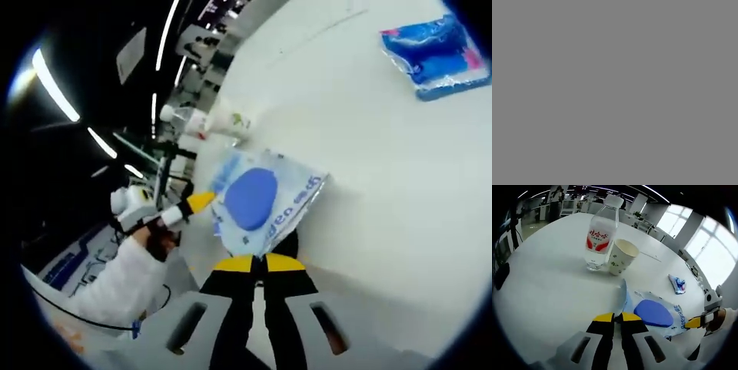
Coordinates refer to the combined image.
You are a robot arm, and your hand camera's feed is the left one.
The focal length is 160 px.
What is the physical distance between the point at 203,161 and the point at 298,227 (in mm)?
477

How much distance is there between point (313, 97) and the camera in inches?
7.19

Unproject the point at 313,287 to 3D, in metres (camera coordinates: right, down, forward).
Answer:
(0.028, 0.052, 0.063)

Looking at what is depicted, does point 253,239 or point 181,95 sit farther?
point 181,95

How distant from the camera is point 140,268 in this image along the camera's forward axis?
18.2 cm

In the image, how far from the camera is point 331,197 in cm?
13.6

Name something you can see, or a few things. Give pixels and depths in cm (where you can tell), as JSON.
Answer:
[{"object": "table", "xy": [369, 154], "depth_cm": 11.2}, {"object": "small blue tissue pack", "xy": [434, 55]}, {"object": "packet", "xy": [258, 201], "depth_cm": 17.3}, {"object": "white sleeve", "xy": [115, 285]}]

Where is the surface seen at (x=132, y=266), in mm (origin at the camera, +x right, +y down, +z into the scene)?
(-192, 135, 173)

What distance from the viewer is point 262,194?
0.567 feet

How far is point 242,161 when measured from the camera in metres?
0.258

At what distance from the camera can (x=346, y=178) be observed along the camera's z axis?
5.03 inches

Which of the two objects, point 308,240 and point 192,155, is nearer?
point 308,240

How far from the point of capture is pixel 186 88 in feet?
12.310

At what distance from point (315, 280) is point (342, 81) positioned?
0.216 meters

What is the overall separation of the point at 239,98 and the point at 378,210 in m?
0.445

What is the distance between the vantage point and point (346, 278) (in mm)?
99

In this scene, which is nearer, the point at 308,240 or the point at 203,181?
the point at 308,240

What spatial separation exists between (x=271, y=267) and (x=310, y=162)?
11.9cm
